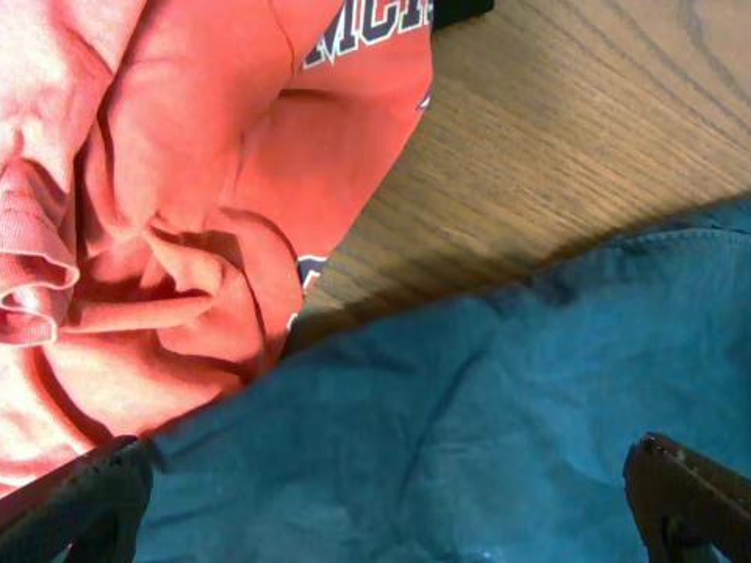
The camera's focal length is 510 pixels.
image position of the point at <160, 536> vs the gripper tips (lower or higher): lower
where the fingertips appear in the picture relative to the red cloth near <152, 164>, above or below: below
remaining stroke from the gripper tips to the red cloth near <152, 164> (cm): 11.2
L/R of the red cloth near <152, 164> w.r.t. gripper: left
